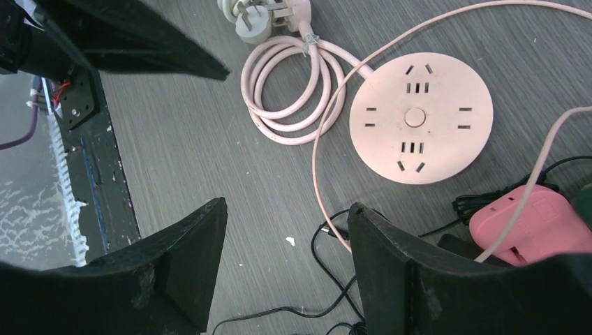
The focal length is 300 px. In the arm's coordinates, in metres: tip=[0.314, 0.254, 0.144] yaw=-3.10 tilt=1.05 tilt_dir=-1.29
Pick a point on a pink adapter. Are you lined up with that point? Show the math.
Pink adapter: pixel (549, 233)
Going straight down, the gripper lands at: (344, 208)
Error right in the picture ≈ 0.137 m
Error up in the picture ≈ -0.017 m
Picture right, in the arm's axes = (cos(yaw), sin(yaw)) = (cos(-3.10), sin(-3.10)) = (-0.999, -0.042)
Picture up, in the arm's axes = (-sin(yaw), cos(yaw)) = (0.042, -0.999)
Move = error right × picture right + error up × picture up = 0.137 × (-0.999, -0.042) + (-0.017) × (0.042, -0.999) = (-0.138, 0.011) m
Goal = tip + move = (0.314, 0.254) + (-0.138, 0.011) = (0.176, 0.265) m
Length of the move = √((-0.138)² + 0.011²) = 0.138 m
Lined up (within 0.02 m)? 0.138 ≥ 0.02, so no
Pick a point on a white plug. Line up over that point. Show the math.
White plug: pixel (253, 20)
Going straight down, the gripper lands at: (344, 208)
Error right in the picture ≈ -0.068 m
Error up in the picture ≈ 0.169 m
Picture right, in the arm's axes = (cos(yaw), sin(yaw)) = (cos(-3.10), sin(-3.10)) = (-0.999, -0.042)
Picture up, in the arm's axes = (-sin(yaw), cos(yaw)) = (0.042, -0.999)
Move = error right × picture right + error up × picture up = -0.068 × (-0.999, -0.042) + 0.169 × (0.042, -0.999) = (0.075, -0.166) m
Goal = tip + move = (0.314, 0.254) + (0.075, -0.166) = (0.389, 0.088) m
Length of the move = √(0.075² + (-0.166)²) = 0.182 m
Lined up before the move (within 0.02 m)? 0.182 ≥ 0.02, so no
